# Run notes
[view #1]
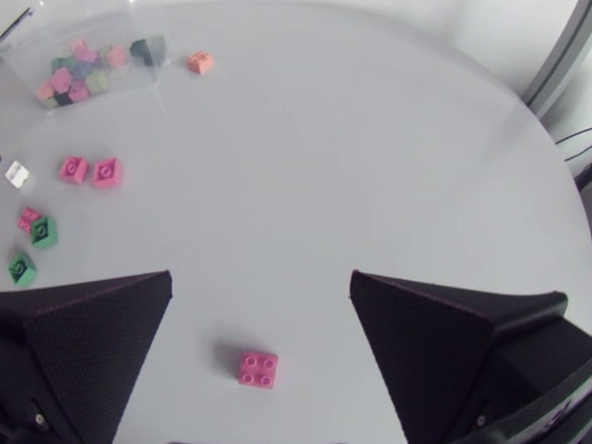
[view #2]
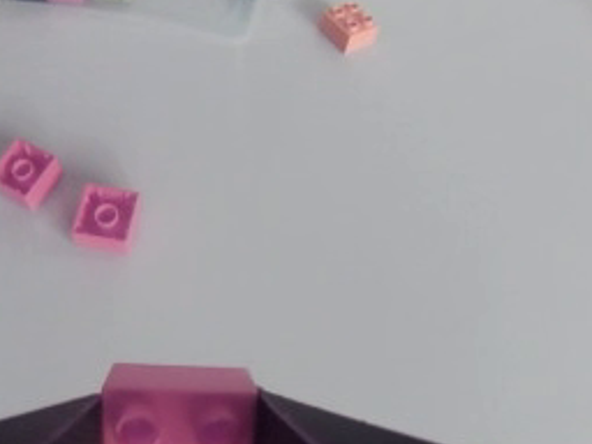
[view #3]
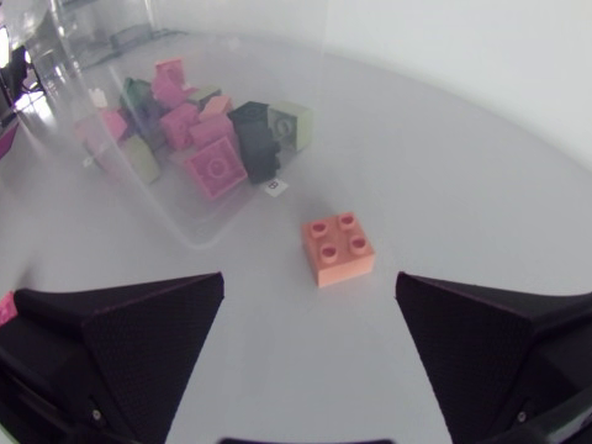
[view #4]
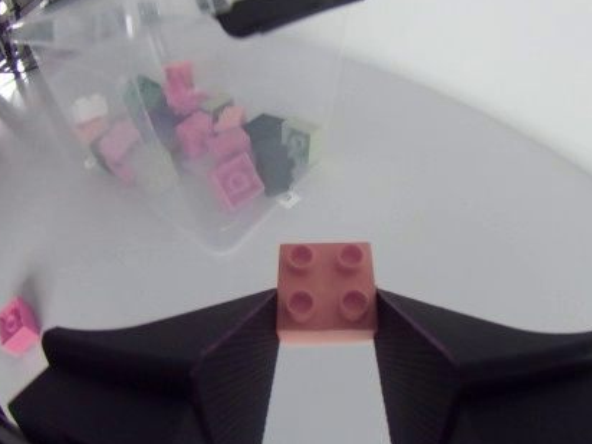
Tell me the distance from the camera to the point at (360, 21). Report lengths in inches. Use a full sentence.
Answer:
Along the camera's viewing axis, the point at (360, 21) is 15.9 inches out.
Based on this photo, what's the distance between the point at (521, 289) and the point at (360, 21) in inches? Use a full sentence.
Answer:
The point at (360, 21) lies at a distance from the point at (521, 289) of about 16.2 inches.
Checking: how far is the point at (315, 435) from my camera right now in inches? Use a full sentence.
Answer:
From the viewpoint of this photo, the point at (315, 435) is 5.8 inches away.
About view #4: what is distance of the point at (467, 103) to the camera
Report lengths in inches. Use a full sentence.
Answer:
Along the camera's viewing axis, the point at (467, 103) is 14.3 inches out.
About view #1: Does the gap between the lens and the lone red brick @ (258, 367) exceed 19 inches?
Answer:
No.
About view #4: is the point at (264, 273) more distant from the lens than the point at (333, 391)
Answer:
Yes.
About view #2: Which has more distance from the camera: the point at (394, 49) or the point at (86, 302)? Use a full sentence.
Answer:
Comparing the point at (86, 302) with the point at (394, 49), the object at greater depth is the point at (394, 49).
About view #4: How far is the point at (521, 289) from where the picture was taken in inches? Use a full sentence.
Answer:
The camera sees the point at (521, 289) at a depth of 7.6 inches.
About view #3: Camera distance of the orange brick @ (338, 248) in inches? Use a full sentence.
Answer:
The distance between the lens and the orange brick @ (338, 248) is 5.7 inches.
